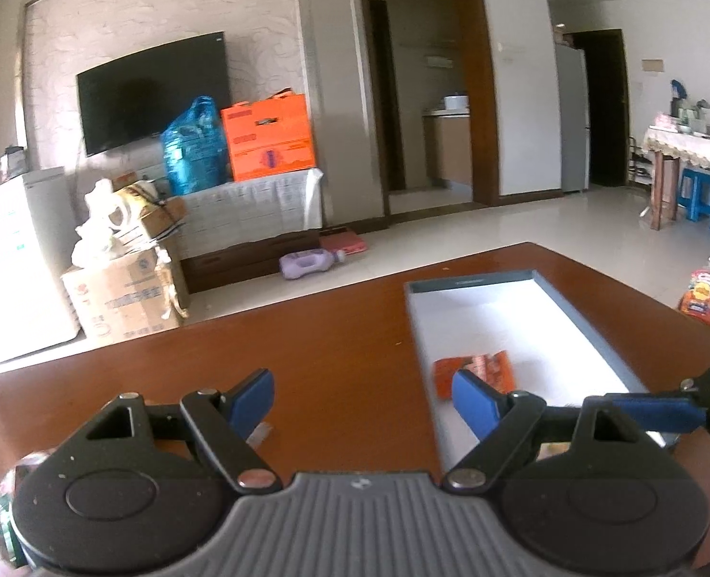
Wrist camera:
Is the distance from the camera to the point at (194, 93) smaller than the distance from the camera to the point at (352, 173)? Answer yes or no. yes
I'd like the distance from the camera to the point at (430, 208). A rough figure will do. Roughly 2.7 m.
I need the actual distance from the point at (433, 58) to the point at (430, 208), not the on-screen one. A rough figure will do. About 1.9 m apart.
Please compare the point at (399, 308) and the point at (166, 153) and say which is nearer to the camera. The point at (399, 308), by the look of it.
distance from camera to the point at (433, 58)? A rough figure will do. Its depth is about 3.2 m.
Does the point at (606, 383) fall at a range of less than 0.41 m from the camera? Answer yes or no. yes
